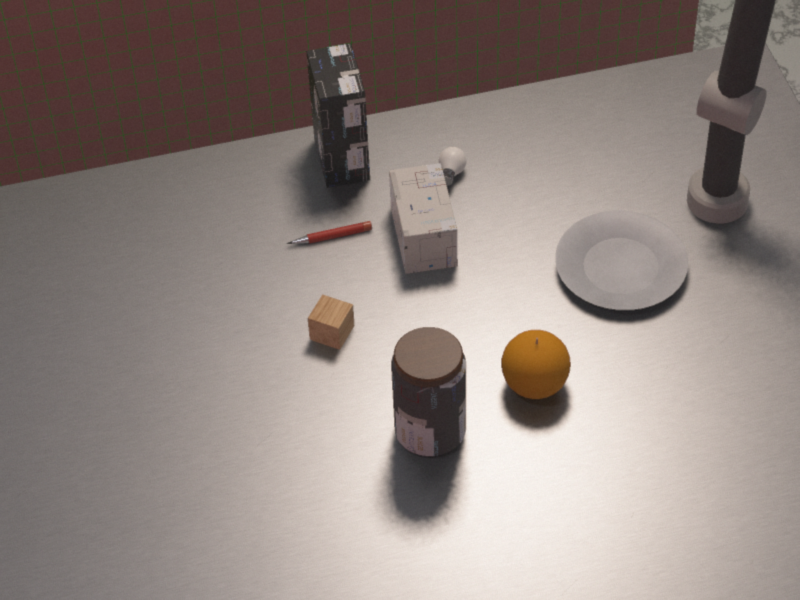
**Question:** Kindly provide the distance between the box at pixel [339, 115] and the block at pixel [331, 321]. (in m) Answer in a sentence.
**Answer:** Between the box at pixel [339, 115] and the block at pixel [331, 321], the distance is 0.28 m.

**Question:** Kindly provide the distance between the plate at pixel [621, 260] and point [21, 25]. (in m) Answer in a sentence.
**Answer:** Between the plate at pixel [621, 260] and point [21, 25], the distance is 0.92 m.

**Question:** Kindly provide the distance between point [429, 358] and point [658, 292]. (in m) Answer in a sentence.
**Answer:** Between point [429, 358] and point [658, 292], the distance is 0.38 m.

**Question:** Kindly provide the distance between point [501, 361] and point [442, 178]. (in m) Answer in a sentence.
**Answer:** Between point [501, 361] and point [442, 178], the distance is 0.29 m.

